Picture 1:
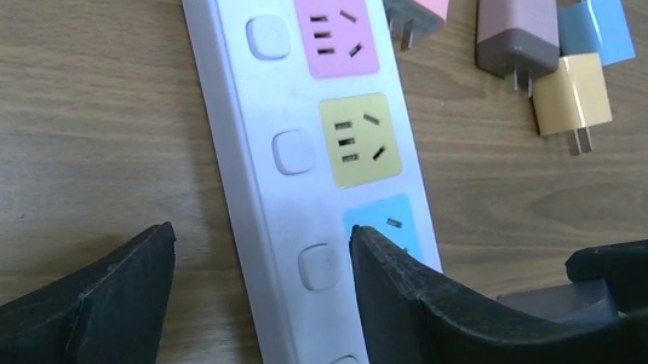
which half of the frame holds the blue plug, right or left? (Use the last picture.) Right
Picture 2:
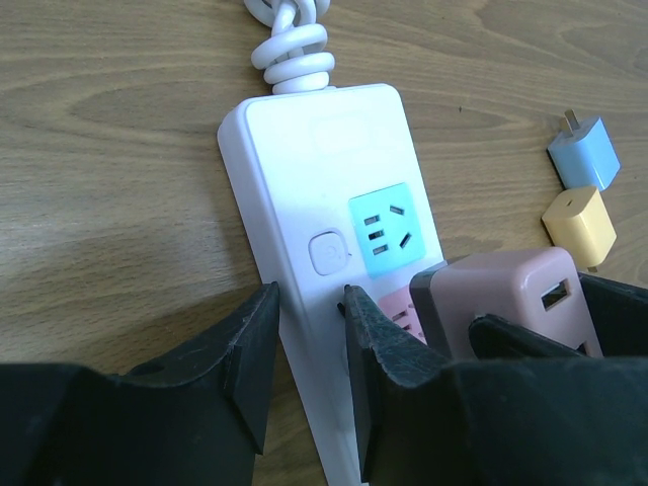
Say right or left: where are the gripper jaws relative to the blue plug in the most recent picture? Left
